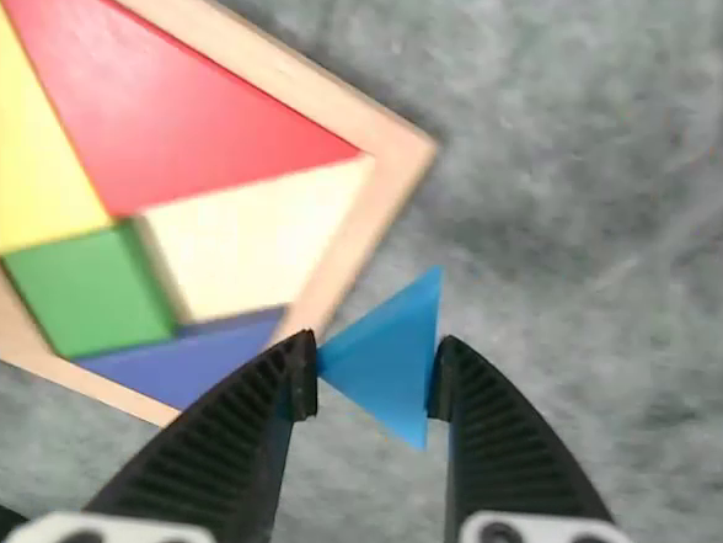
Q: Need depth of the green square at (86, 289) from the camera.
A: 154 millimetres
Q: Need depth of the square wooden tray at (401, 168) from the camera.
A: 135 millimetres
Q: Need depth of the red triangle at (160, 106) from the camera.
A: 131 millimetres
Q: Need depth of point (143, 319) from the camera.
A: 157 millimetres
